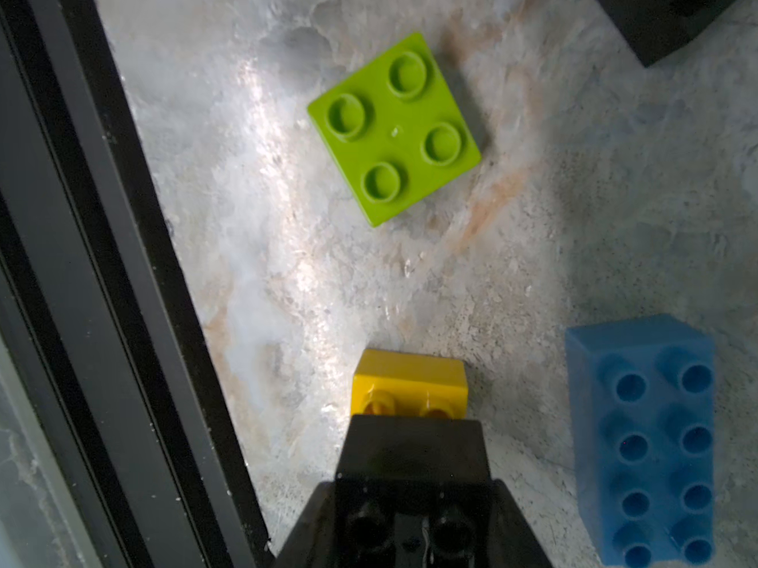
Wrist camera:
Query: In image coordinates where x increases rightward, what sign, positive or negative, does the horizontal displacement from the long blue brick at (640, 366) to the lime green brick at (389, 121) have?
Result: negative
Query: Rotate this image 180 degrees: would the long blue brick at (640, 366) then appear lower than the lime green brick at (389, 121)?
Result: no
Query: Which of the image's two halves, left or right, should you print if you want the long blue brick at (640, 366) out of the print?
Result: left
